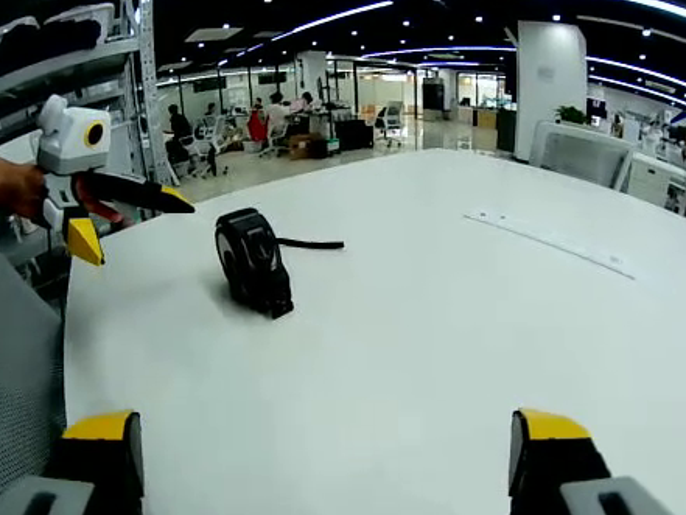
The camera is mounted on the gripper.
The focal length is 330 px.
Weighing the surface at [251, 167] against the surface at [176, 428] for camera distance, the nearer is the surface at [176, 428].
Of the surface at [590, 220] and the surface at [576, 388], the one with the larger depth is the surface at [590, 220].
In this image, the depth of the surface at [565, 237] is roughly 43 cm.
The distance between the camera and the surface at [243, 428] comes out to 19 cm.
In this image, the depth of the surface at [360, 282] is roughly 34 cm.
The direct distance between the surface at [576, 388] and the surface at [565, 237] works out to 31 cm.
